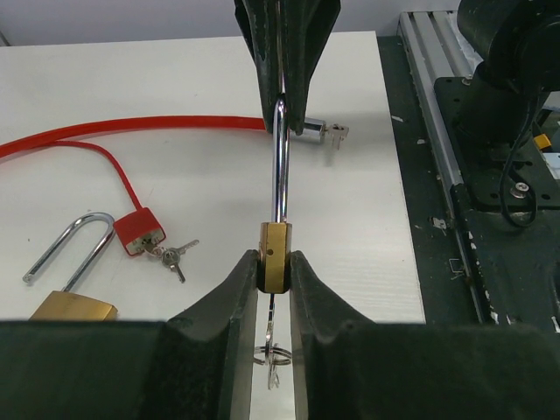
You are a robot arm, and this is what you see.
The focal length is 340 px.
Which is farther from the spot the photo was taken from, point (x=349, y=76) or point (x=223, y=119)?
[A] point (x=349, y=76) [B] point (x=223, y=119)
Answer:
[A]
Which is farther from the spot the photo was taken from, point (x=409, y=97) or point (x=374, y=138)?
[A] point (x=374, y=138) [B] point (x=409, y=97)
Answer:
[B]
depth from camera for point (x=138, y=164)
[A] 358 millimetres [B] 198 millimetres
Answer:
[A]
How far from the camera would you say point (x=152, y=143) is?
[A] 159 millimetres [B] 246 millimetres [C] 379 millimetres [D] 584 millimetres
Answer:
[C]
